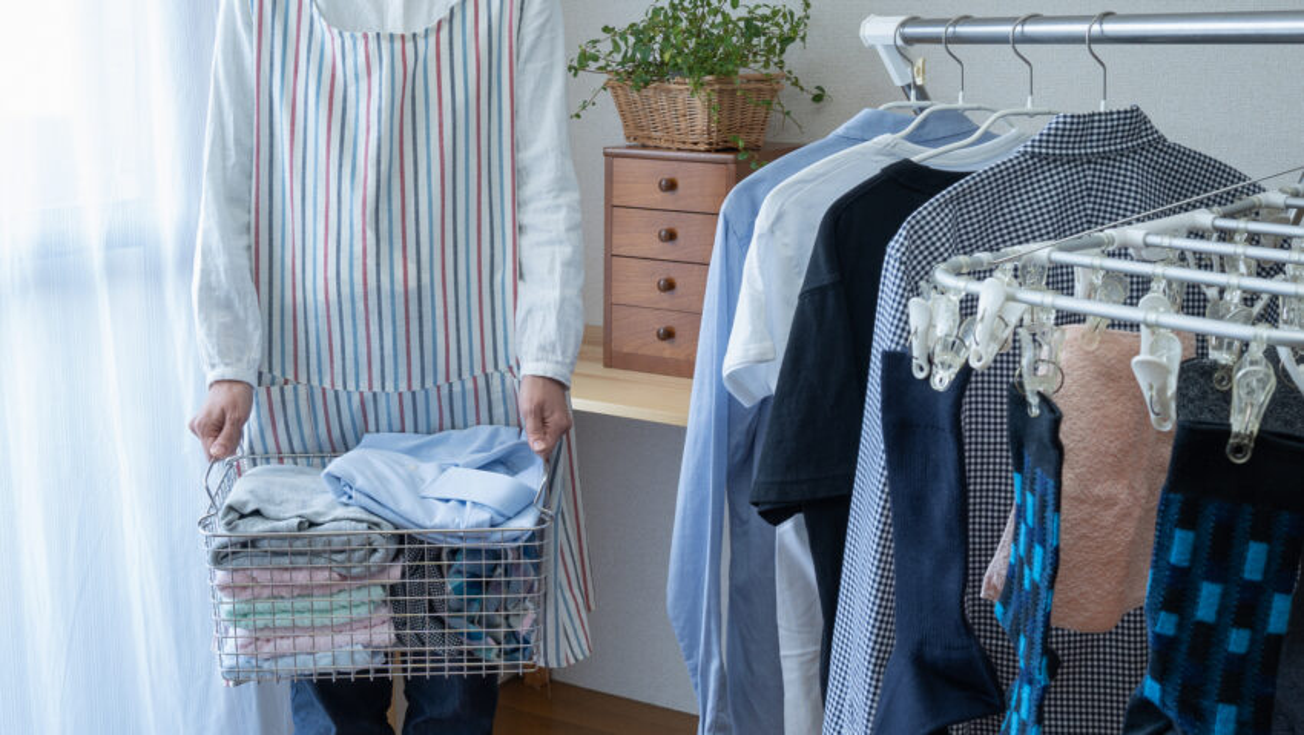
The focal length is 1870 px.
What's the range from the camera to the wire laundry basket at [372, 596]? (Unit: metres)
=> 2.156 m
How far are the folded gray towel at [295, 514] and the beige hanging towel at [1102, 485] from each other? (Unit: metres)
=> 0.980 m
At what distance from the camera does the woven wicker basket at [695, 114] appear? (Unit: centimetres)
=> 267.0 cm
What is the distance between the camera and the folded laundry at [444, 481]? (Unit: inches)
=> 85.7 in
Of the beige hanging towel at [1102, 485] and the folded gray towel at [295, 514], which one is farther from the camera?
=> The folded gray towel
